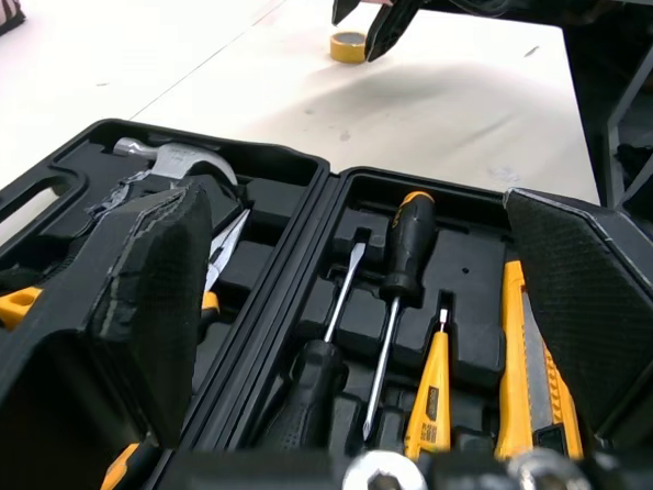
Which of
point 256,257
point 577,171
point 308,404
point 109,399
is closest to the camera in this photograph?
point 109,399

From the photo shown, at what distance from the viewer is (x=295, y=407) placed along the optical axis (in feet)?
0.557

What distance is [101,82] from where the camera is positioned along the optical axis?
434 millimetres

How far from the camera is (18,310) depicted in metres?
0.184

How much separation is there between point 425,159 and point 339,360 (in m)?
0.205

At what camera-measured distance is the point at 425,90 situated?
420mm

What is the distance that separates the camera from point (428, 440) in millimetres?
162

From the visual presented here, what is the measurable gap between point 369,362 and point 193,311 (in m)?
0.133

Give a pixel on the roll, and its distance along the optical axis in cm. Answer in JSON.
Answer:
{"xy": [350, 46], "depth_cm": 45.1}

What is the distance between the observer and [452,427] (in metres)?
0.174

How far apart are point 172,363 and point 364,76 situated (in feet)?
1.383

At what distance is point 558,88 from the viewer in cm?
42.9

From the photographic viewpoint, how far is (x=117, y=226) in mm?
67

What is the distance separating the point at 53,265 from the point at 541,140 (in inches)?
14.73

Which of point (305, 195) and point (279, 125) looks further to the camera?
point (279, 125)

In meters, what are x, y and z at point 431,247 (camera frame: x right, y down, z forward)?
(0.058, 0.001, 0.236)

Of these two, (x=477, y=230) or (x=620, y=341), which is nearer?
(x=620, y=341)

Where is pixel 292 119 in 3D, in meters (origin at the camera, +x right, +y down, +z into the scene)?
(-0.030, -0.112, 0.381)
